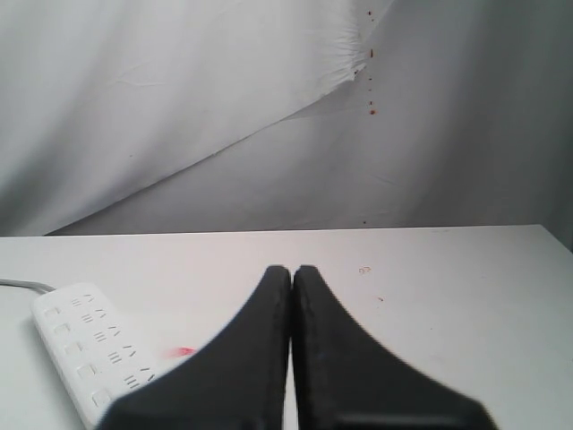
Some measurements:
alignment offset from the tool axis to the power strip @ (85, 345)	191 millimetres left, 210 millimetres down.
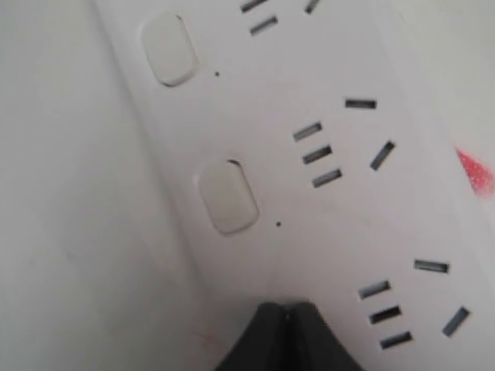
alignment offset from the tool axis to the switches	16 millimetres left, 33 millimetres up.
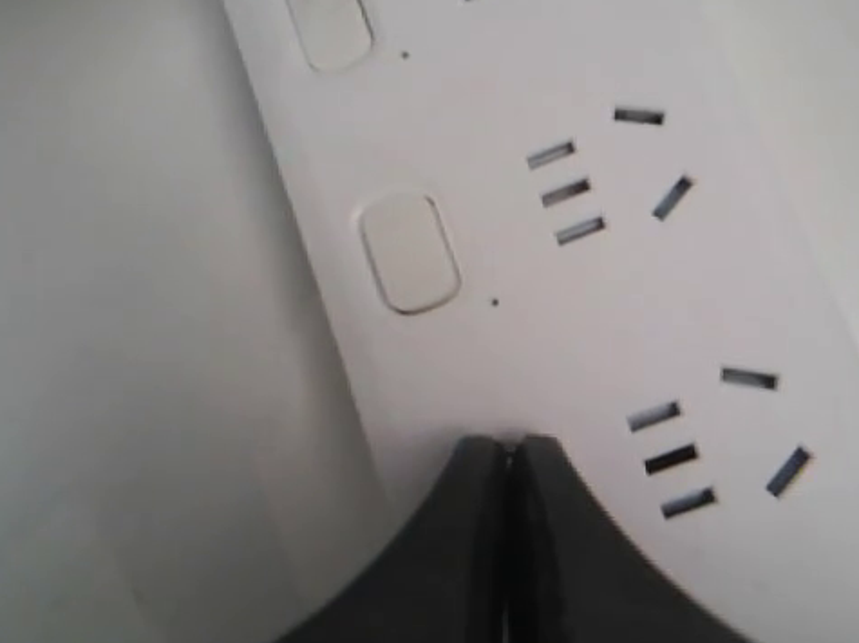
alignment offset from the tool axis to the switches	14 millimetres left, 32 millimetres up.
